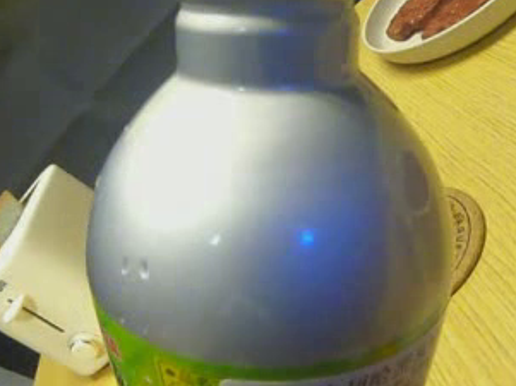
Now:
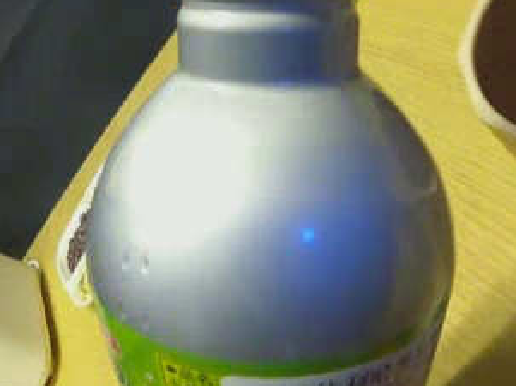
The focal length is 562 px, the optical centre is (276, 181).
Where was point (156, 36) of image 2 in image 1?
hidden
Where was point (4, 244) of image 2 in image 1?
hidden
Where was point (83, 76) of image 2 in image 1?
hidden
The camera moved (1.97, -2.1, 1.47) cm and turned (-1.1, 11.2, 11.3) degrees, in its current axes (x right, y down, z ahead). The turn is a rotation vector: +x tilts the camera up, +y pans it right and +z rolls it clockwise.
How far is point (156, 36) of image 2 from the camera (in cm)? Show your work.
Match in image 1: hidden, so can't triangulate
Depth by eye ~ 73.1 cm
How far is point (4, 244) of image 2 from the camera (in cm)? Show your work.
Match in image 1: hidden, so can't triangulate
Depth by eye ~ 73.4 cm
